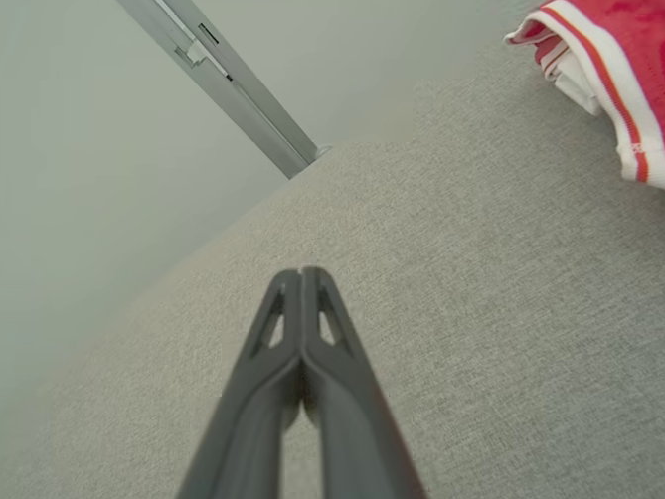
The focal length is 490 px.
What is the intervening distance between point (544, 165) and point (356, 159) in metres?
0.178

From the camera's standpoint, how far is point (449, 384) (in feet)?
0.741

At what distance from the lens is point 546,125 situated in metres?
0.294

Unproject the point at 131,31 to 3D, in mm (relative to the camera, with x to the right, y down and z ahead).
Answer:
(-278, -303, 652)

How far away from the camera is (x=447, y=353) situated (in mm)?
236

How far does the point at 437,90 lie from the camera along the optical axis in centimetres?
41.6

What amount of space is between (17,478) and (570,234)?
502mm

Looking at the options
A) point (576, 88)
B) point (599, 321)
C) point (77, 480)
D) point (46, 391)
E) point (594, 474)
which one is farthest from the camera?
point (46, 391)

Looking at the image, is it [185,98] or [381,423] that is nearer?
[381,423]

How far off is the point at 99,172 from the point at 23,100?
15.0 centimetres

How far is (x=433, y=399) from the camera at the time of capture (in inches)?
8.91

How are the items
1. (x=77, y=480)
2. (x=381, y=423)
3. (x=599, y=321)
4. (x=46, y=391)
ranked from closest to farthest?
(x=381, y=423) → (x=599, y=321) → (x=77, y=480) → (x=46, y=391)

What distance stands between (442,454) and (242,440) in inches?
6.50

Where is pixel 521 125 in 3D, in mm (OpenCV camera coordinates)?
(112, -74, 307)

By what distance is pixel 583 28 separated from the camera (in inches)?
8.93

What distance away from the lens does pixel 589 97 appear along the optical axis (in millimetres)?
242

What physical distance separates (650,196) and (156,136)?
2.229 ft

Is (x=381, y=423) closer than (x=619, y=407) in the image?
Yes

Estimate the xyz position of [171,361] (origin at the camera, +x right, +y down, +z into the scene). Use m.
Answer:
(-0.129, 0.089, 0.382)

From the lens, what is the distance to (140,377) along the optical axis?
0.401 metres

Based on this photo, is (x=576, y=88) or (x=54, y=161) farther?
(x=54, y=161)

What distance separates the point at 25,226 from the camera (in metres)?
0.805

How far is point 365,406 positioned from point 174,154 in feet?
2.482
